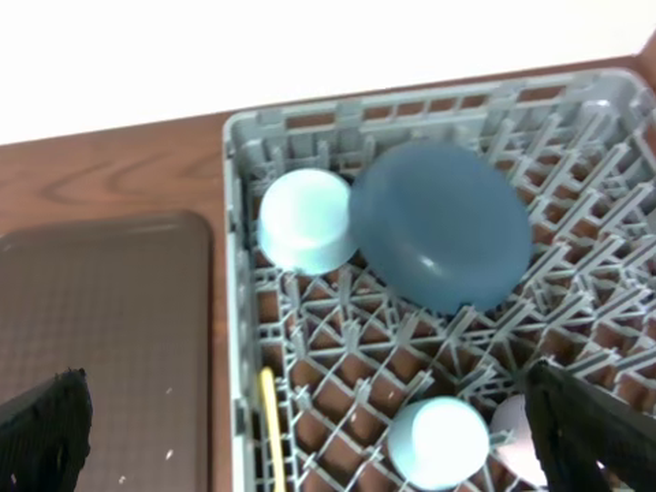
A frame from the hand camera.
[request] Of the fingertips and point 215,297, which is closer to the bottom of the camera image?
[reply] The fingertips are nearer the bottom of the camera image than point 215,297.
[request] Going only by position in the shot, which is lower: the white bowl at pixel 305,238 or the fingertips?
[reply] The fingertips are lower in the shot.
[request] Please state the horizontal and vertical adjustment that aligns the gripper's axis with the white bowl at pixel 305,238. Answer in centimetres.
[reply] You'd move 0.4cm to the right and 10.8cm down.
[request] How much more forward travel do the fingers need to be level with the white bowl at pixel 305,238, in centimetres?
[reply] Roughly 33.4cm ahead of the tips.
